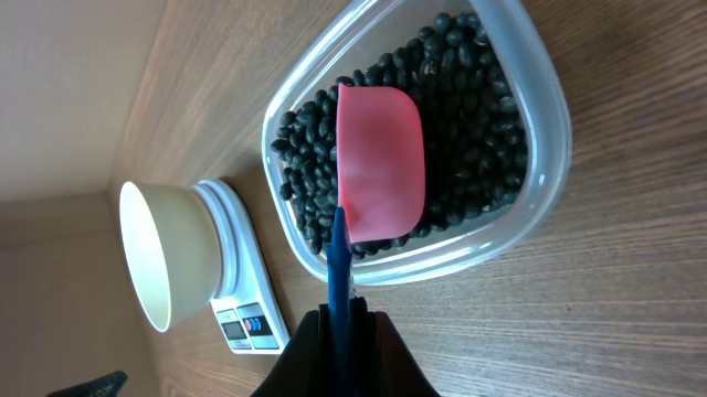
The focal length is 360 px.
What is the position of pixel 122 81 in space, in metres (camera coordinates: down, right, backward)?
(-0.199, -0.387, -0.603)

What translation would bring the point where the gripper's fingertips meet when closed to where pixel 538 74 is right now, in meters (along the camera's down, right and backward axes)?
(-0.072, 0.058, -0.013)

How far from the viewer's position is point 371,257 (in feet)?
0.634

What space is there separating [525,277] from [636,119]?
9.2cm

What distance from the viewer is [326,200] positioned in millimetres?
195

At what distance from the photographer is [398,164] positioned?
0.449 feet

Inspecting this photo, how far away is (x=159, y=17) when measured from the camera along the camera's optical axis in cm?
49.8

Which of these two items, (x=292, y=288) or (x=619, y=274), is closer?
(x=619, y=274)

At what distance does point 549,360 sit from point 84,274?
113.9 cm

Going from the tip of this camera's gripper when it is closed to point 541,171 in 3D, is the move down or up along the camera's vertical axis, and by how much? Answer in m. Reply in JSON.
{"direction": "up", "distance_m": 0.043}

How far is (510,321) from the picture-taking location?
20.3 centimetres

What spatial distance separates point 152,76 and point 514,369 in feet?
2.019

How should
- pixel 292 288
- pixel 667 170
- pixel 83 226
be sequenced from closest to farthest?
pixel 667 170 < pixel 292 288 < pixel 83 226

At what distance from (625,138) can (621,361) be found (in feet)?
0.341

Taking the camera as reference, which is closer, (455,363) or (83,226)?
(455,363)

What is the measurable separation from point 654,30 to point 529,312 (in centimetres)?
14.1

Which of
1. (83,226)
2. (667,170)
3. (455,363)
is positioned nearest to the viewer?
(667,170)

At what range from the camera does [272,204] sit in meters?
0.369

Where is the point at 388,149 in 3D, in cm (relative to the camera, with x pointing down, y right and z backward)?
(-1.8, 1.5, -13.6)

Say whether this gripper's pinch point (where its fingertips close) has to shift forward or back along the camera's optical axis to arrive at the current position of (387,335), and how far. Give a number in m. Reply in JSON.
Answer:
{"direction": "back", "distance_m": 0.019}

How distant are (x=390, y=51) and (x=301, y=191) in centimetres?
8.9

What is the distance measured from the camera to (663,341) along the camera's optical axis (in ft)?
0.506

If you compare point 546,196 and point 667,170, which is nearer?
point 546,196

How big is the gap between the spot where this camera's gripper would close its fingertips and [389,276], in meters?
0.075

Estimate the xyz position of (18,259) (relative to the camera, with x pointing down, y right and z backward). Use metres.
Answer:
(0.157, -0.839, -0.897)

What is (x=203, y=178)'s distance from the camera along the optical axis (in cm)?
48.7

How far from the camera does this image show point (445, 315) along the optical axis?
0.236 metres
